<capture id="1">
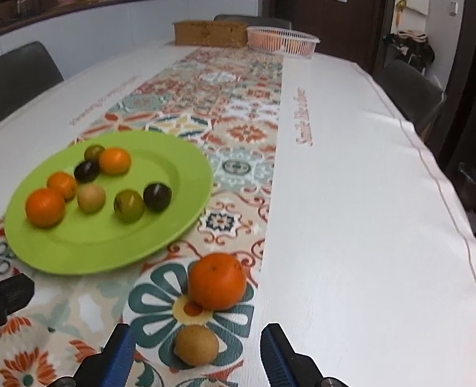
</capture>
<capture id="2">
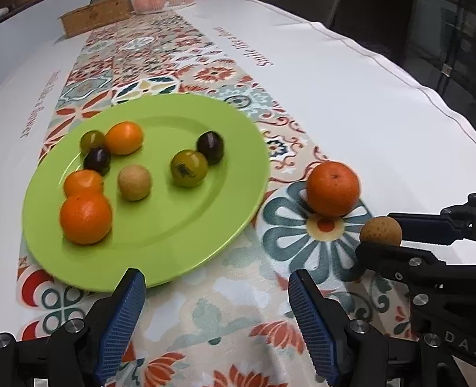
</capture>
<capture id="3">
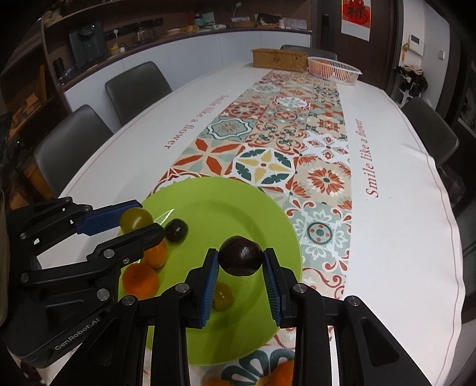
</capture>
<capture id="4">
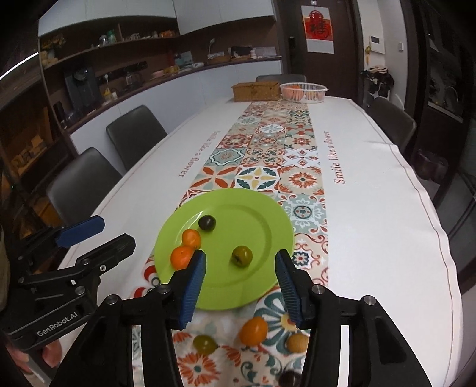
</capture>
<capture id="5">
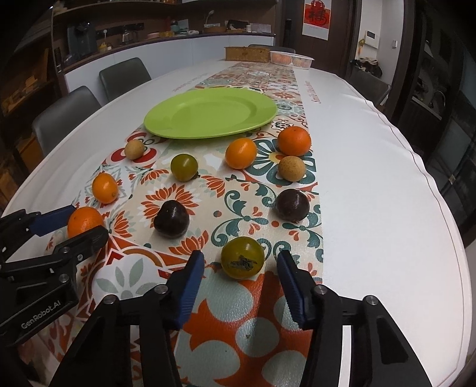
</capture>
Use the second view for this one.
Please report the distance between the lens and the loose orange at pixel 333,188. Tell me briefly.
Looks like 17.6 cm.
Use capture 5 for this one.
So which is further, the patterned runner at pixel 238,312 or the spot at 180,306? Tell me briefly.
Probably the patterned runner at pixel 238,312.
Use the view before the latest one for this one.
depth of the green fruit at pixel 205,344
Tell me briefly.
Around 16.2 cm.
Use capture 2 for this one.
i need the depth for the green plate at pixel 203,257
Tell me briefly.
It's about 15.5 cm away.
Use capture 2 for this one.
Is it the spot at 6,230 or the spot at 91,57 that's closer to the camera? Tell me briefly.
The spot at 6,230 is closer.
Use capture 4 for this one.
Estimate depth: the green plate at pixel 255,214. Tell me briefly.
Looks like 30.7 cm.
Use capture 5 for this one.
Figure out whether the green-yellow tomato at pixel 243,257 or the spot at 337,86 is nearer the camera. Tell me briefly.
Closer: the green-yellow tomato at pixel 243,257
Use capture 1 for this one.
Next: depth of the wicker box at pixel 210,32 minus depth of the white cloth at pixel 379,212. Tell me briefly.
Roughly 63.3 cm farther from the camera.
